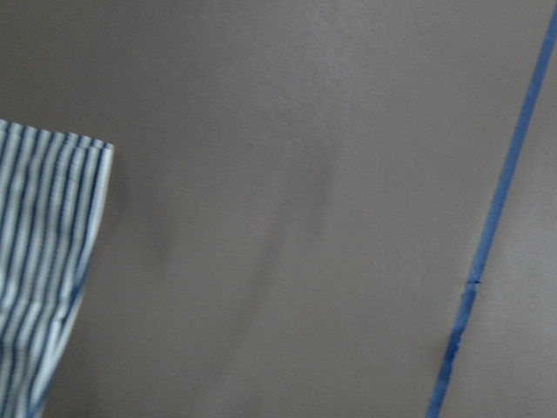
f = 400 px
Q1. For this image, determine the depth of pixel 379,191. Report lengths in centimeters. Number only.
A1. 25.3

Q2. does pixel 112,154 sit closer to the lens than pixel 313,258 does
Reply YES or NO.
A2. YES.

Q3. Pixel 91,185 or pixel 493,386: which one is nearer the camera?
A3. pixel 91,185

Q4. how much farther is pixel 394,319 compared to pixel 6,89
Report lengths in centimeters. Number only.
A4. 6.6

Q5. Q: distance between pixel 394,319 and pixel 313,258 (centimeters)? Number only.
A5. 6.9

